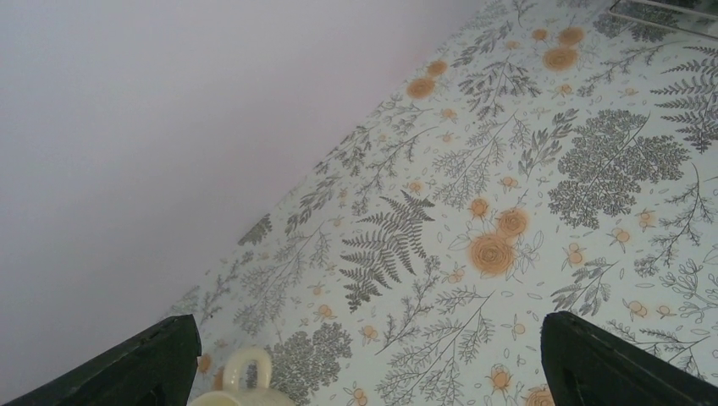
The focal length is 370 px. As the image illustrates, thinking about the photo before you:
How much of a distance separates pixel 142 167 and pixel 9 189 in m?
0.101

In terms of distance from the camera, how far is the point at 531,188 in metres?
0.401

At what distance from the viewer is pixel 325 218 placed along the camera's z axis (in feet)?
1.563

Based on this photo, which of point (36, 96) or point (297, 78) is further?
point (297, 78)

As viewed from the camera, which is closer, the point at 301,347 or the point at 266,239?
the point at 301,347

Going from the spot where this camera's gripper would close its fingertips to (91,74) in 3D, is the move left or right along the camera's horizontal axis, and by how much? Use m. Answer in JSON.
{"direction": "left", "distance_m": 0.225}

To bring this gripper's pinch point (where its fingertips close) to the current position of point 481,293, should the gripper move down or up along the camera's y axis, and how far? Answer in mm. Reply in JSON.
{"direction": "down", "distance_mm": 57}

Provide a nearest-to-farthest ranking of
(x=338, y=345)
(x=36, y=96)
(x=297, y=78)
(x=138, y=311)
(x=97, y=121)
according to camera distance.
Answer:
(x=36, y=96) → (x=97, y=121) → (x=338, y=345) → (x=297, y=78) → (x=138, y=311)

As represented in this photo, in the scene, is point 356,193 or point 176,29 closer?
point 176,29

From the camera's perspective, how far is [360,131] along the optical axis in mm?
527

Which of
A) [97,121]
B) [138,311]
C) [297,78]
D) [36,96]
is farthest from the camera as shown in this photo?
[138,311]

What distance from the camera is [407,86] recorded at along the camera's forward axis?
53.6 cm

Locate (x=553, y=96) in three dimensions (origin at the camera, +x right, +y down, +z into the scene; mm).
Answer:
(236, -130, 446)

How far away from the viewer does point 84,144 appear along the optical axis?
0.324 metres

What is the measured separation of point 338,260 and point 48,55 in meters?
0.324

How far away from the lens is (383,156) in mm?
491

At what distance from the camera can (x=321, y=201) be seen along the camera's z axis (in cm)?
49.2

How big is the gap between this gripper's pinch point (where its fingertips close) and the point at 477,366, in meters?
0.292

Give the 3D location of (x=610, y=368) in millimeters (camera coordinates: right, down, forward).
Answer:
(47, 31, 68)

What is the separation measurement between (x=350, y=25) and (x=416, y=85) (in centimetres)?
14.0

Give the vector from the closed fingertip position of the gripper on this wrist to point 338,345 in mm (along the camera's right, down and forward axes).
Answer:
(-26, 120, 298)

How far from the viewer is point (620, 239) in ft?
1.138

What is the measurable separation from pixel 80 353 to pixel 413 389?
0.407 metres

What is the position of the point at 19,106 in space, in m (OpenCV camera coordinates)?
(-0.265, -0.074, 0.282)

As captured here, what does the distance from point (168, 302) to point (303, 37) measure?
383 millimetres

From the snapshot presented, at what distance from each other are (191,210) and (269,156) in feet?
0.374

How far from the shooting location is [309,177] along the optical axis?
0.520 m
